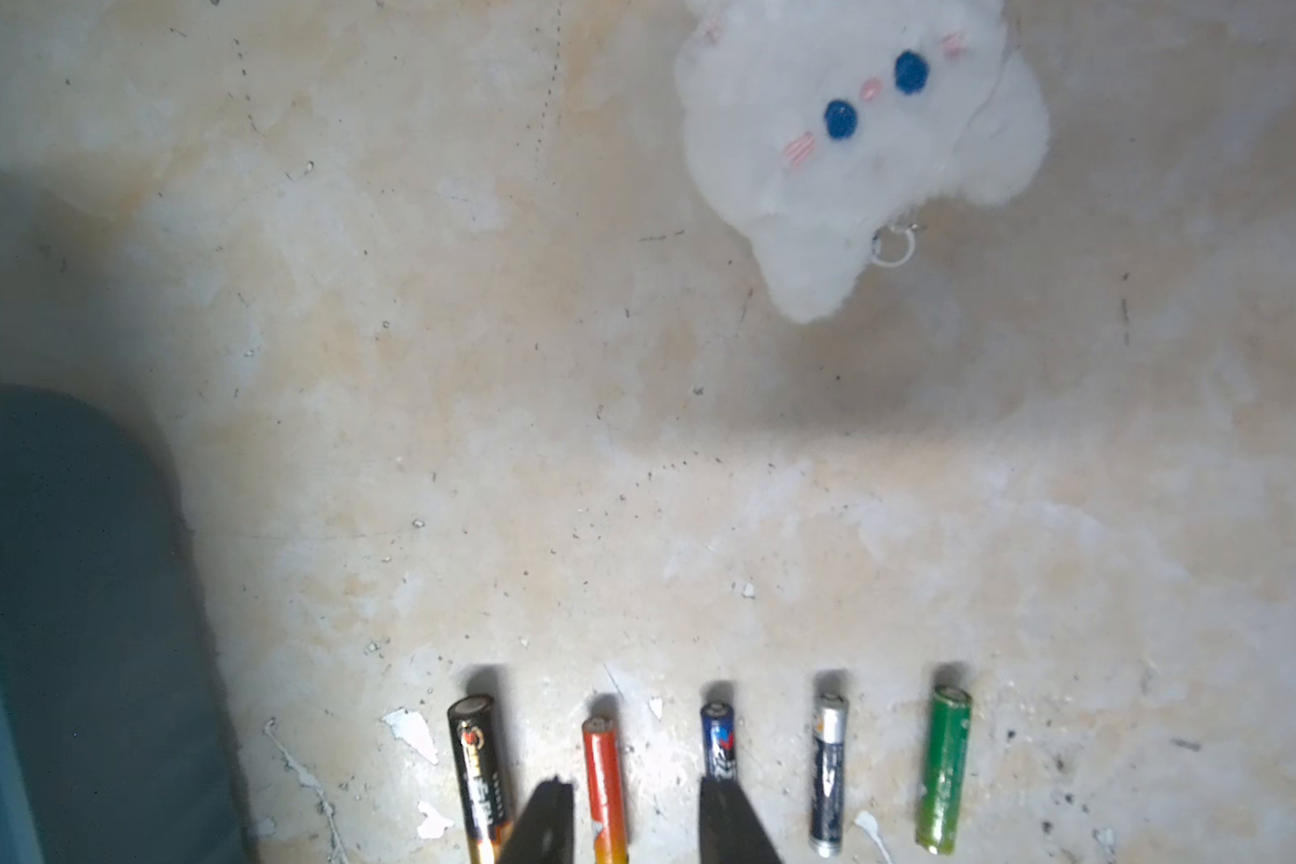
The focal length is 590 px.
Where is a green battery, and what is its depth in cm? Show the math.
Pixel: (952, 703)
Opposite edges: (934, 853), (954, 687)
Size in pixels = sqrt((954 - 934)^2 + (853 - 687)^2) = 167 px
True size ≈ 4.5 cm
Distance = focal length * true size / size in pixels = 590 * 4.5 / 167 = 15.9 cm
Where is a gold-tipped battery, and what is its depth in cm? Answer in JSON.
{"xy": [478, 758], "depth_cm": 17.0}
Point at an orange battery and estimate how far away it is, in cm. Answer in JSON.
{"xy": [601, 740], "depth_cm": 17.1}
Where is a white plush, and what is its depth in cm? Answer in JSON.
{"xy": [805, 31], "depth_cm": 11.8}
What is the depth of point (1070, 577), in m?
0.162
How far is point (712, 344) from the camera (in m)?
0.165
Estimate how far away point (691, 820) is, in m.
0.180
